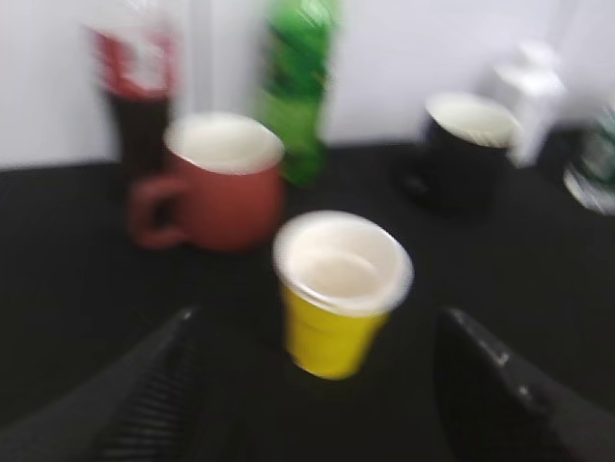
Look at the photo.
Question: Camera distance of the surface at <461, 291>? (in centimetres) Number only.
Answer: 36.0

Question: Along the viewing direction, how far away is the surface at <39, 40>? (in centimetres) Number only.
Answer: 38.1

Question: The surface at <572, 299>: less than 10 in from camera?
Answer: Nope.

